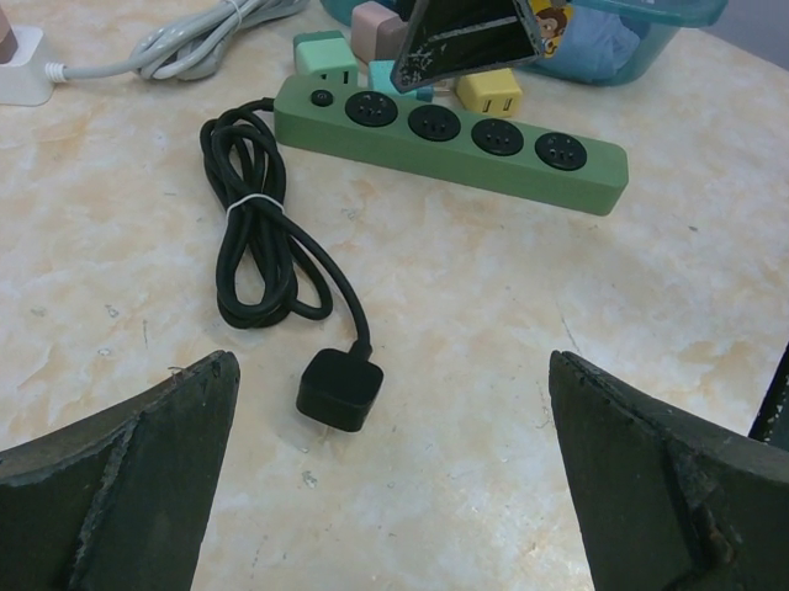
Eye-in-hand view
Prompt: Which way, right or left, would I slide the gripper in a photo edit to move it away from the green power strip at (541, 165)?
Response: Left.

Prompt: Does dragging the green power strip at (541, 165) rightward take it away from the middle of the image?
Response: Yes.

